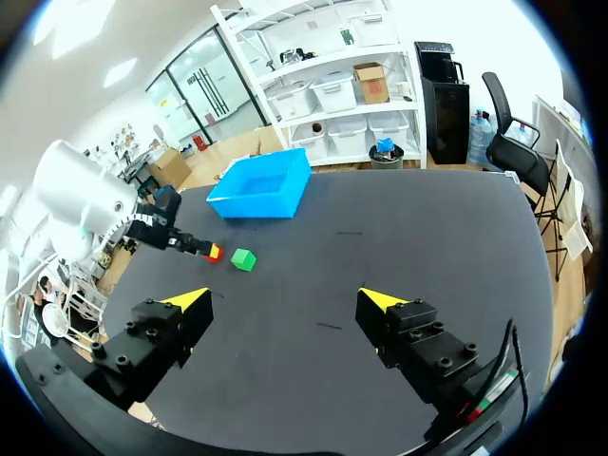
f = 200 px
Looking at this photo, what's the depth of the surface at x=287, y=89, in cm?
124.9 centimetres
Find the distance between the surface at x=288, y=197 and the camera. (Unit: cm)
39.5 centimetres
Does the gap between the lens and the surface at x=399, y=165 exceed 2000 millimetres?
no
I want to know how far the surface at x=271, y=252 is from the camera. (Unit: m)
0.378 metres
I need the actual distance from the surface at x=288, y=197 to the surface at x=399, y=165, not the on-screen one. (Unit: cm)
114.0 centimetres
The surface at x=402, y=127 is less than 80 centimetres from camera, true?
no
